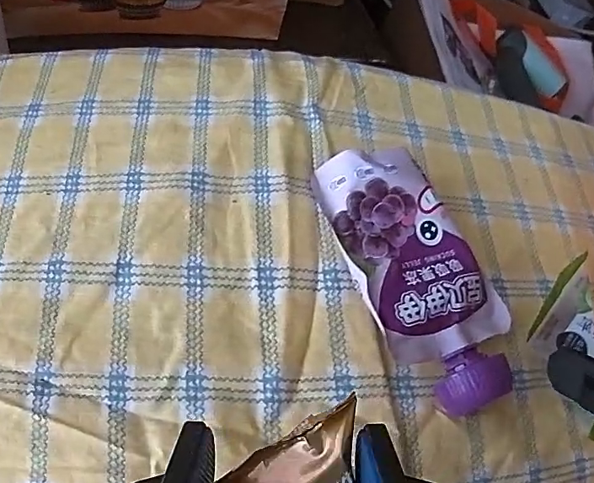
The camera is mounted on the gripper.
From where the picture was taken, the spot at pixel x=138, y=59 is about 0.266 m away.
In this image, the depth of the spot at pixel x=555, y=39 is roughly 0.692 m.
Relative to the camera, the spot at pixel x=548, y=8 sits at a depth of 0.786 m.
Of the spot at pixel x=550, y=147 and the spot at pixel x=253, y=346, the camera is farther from the spot at pixel x=550, y=147.
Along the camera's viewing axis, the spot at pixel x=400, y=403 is 0.199 m out.
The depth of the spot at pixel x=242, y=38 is 0.563 m.
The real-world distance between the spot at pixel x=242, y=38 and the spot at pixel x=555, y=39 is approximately 0.482 m.
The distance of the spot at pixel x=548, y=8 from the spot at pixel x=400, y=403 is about 0.863 m.
